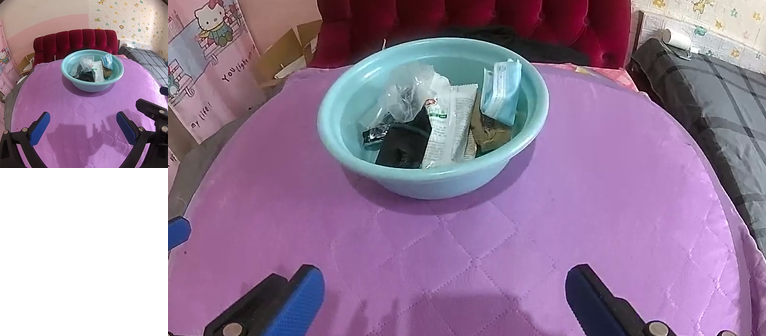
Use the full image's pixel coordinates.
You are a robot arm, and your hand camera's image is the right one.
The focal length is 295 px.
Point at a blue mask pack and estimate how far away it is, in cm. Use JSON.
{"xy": [503, 87], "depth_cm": 32.7}
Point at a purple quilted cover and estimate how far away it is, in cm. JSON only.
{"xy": [453, 305], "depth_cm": 26.8}
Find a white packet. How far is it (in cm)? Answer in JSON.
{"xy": [448, 128], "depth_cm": 33.9}
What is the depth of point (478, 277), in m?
0.282
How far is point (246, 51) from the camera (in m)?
1.167
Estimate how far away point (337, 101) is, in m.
0.348
